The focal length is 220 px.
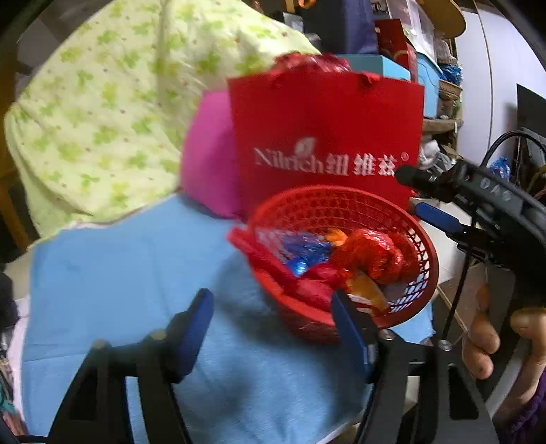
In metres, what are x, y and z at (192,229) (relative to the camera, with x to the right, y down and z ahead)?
(-0.206, 0.017, 0.529)

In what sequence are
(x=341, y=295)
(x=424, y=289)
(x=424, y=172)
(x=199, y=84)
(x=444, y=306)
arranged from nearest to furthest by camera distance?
(x=341, y=295) < (x=424, y=172) < (x=424, y=289) < (x=444, y=306) < (x=199, y=84)

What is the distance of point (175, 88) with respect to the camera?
68.1cm

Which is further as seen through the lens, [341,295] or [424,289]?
[424,289]

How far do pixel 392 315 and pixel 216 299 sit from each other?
0.903ft

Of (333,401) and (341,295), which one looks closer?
(341,295)

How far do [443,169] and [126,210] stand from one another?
1846mm

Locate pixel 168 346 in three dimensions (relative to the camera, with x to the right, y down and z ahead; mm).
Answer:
(-40, 47, 65)

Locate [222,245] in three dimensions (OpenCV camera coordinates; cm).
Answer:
(-11.0, 5.1, 46.0)

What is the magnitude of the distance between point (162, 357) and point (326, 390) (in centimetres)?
24.2

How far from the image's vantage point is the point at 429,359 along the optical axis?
0.055 meters

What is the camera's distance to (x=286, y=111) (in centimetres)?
30.5

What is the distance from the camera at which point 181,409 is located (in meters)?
0.181

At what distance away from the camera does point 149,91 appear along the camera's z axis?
2.452 ft

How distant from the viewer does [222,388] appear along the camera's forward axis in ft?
0.693

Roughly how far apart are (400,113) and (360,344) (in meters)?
0.339

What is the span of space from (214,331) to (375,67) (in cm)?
74.7

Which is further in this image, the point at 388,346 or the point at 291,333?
the point at 291,333

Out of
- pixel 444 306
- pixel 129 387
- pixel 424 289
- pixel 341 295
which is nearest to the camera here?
pixel 341 295

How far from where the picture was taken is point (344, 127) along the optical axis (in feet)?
0.962

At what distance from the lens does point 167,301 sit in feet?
1.114

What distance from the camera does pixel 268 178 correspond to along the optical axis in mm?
407

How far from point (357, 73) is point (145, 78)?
979 mm
